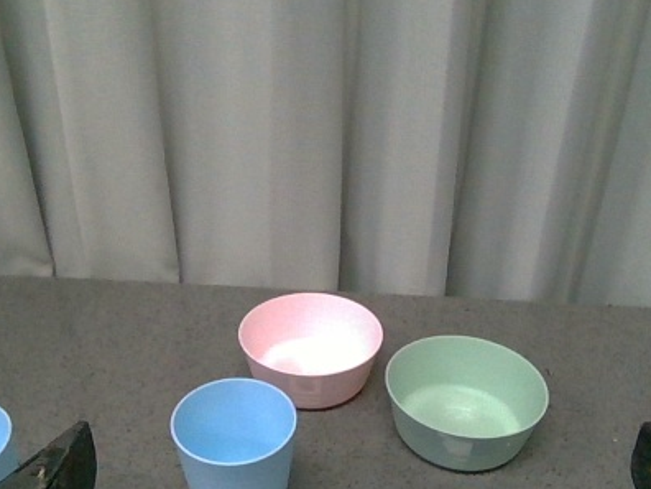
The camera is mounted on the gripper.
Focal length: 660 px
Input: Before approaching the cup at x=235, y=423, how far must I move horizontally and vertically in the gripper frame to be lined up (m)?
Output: Left 0.051 m, down 0.232 m
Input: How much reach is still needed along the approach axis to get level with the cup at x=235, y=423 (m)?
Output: Approx. 0.267 m
